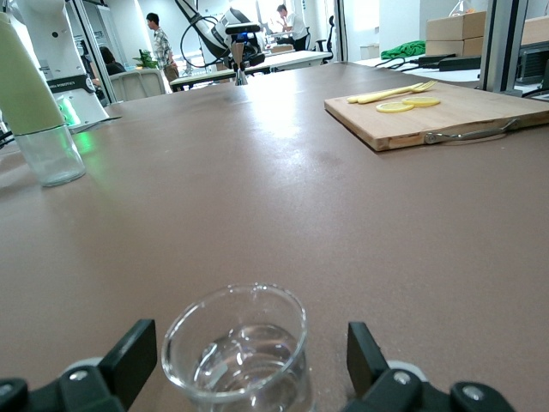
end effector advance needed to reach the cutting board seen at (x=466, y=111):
12.1 inches
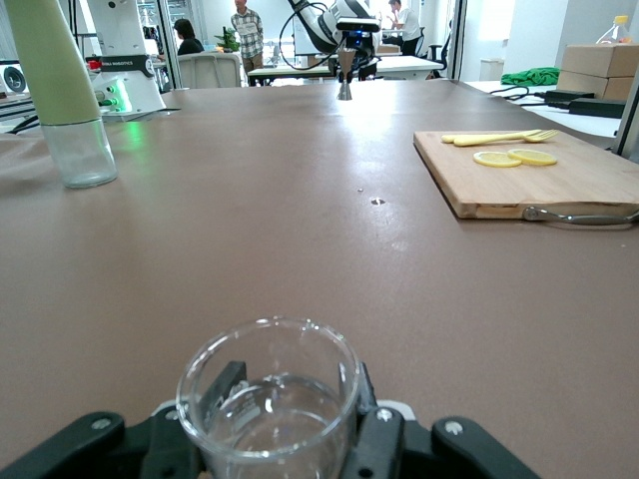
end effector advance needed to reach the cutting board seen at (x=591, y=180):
10.3 inches
